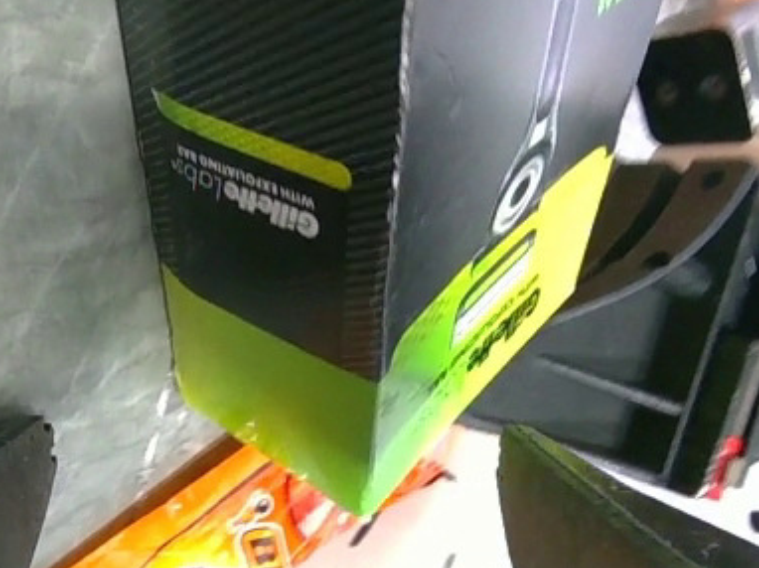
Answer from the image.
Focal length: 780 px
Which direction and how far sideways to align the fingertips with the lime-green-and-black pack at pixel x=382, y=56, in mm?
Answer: Right: 16 mm.
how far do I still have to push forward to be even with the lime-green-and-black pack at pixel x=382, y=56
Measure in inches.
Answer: 0.3 in.
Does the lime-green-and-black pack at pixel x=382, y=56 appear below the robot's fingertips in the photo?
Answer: No.
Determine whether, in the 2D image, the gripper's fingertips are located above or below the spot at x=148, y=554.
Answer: Above.
